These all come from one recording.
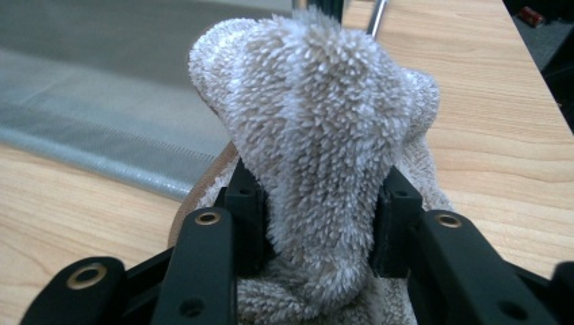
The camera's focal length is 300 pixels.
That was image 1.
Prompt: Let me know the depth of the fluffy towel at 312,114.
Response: 7.3 centimeters

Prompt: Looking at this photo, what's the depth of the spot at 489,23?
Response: 25.3 centimeters

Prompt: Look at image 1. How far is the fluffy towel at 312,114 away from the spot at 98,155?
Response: 13.9 centimeters

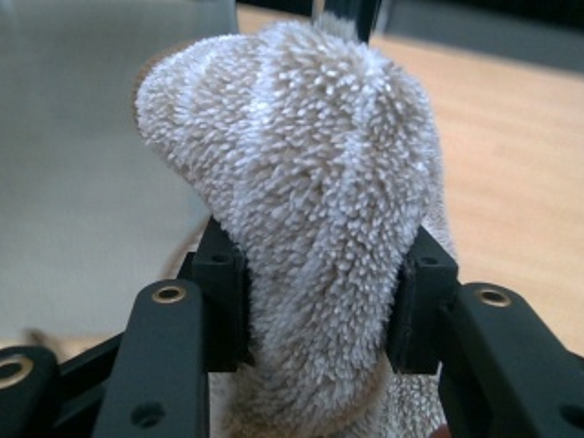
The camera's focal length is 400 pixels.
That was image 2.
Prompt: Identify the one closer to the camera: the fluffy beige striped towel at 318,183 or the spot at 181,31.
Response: The fluffy beige striped towel at 318,183

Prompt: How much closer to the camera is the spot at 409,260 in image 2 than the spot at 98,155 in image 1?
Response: 7.7 centimeters

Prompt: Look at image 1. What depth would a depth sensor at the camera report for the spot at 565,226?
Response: 13.0 centimeters

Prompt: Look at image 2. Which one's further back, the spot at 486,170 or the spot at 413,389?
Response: The spot at 486,170

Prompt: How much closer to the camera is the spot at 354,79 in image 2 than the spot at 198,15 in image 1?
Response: 18.4 centimeters

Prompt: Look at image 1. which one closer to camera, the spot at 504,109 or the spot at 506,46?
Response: The spot at 504,109

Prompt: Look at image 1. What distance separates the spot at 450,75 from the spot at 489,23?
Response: 9.8 centimeters

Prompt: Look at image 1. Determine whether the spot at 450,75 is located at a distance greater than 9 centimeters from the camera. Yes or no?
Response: Yes

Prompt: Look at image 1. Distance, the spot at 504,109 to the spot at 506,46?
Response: 8.3 centimeters

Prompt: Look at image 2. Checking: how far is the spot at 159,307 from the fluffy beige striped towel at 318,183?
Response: 3.8 centimeters

